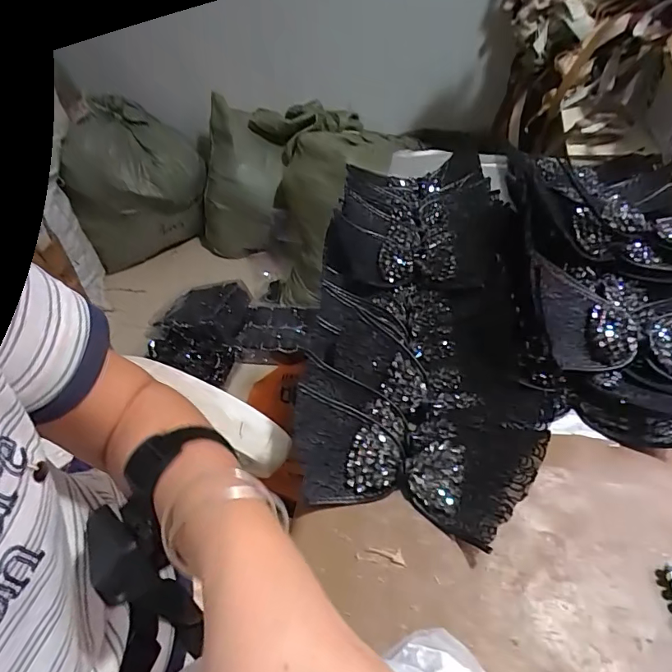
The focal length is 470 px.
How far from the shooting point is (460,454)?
15.35 inches

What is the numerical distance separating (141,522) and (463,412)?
0.890 ft

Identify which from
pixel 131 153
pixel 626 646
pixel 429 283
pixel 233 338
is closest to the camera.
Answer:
pixel 626 646

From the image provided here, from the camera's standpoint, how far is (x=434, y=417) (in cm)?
41.9

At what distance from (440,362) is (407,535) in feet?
0.54

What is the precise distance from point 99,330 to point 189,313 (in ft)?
3.84

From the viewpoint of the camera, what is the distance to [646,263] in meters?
0.46

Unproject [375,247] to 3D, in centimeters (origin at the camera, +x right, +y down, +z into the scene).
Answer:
(4.7, -10.6, 55.8)

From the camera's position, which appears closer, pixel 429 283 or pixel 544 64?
pixel 429 283

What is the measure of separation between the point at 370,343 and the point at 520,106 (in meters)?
0.78

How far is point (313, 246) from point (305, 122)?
39.0 centimetres

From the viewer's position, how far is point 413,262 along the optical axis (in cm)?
54.9

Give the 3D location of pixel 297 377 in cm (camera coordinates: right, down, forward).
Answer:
(-10.2, 11.1, 124.5)

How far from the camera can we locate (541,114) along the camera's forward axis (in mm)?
929

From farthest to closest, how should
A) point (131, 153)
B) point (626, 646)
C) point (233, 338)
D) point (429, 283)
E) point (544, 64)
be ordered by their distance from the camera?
point (131, 153) > point (233, 338) > point (544, 64) > point (429, 283) > point (626, 646)

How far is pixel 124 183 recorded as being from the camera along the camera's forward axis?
4.932ft

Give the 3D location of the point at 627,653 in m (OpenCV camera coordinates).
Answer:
(0.200, 0.218, 0.320)

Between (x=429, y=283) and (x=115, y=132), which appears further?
(x=115, y=132)

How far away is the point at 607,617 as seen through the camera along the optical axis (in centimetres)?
33.5

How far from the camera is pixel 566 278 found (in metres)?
0.45

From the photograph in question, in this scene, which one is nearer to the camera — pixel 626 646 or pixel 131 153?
pixel 626 646

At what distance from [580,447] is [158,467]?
13.94 inches

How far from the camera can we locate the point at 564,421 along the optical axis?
43.6 cm
